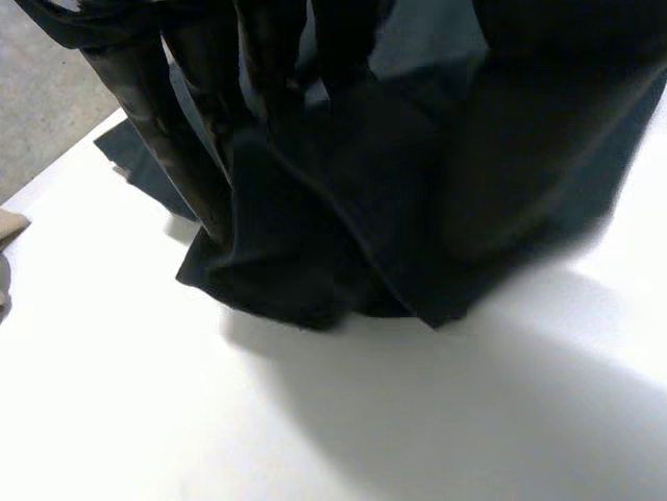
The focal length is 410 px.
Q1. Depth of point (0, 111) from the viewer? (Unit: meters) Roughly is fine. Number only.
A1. 0.55

